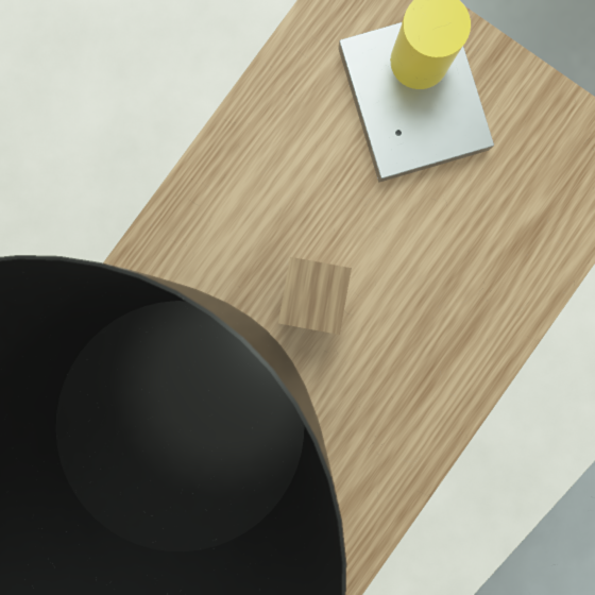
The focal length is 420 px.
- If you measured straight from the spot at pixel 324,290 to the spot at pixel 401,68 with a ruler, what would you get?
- about 19.1 cm
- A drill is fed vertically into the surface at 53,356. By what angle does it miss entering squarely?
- about 84 deg
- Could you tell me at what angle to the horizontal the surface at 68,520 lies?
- about 83 deg
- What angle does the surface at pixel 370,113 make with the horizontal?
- about 0 deg
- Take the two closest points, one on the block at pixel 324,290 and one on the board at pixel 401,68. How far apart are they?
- about 8.4 cm
